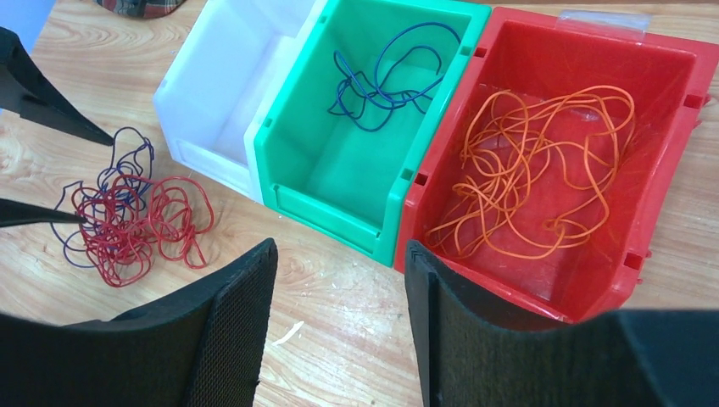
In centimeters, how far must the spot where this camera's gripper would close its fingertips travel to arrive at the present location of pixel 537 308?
13.3

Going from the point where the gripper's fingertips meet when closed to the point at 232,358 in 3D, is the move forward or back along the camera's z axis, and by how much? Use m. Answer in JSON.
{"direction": "back", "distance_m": 0.055}

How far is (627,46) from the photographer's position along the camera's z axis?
201 millimetres

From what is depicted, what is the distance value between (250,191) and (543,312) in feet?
0.759

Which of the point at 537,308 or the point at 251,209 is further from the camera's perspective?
the point at 251,209

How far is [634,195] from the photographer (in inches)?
7.45

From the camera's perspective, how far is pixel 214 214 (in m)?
0.342

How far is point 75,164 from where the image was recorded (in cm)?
44.6

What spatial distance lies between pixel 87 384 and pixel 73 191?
19.48 inches

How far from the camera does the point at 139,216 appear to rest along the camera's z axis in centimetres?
39.0

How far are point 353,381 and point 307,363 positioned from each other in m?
0.041

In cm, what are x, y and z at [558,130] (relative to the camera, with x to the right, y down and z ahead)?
(15.2, -5.4, 27.2)

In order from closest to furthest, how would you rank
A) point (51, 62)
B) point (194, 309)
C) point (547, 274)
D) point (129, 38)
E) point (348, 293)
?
1. point (194, 309)
2. point (547, 274)
3. point (348, 293)
4. point (129, 38)
5. point (51, 62)

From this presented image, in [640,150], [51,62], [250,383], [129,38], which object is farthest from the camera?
[51,62]

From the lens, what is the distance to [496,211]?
0.876ft

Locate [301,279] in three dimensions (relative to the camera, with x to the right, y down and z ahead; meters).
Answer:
(-0.047, 0.067, 0.312)

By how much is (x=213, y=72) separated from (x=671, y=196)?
0.381 meters

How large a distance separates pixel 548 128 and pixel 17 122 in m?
0.667

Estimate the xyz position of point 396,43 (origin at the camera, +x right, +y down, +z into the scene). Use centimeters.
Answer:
(3.4, -13.1, 30.3)

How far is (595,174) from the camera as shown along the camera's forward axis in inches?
10.10

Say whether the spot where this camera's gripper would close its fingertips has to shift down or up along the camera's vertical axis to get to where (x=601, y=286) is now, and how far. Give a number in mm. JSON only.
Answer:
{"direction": "down", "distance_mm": 24}

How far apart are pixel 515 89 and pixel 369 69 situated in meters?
0.130

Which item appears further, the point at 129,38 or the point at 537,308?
the point at 129,38

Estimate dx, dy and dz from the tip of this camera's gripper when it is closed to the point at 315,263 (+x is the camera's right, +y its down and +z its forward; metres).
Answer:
(-0.028, 0.033, 0.163)

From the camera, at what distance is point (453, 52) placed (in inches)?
10.98

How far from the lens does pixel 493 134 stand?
0.281 m

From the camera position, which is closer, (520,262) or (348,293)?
(520,262)
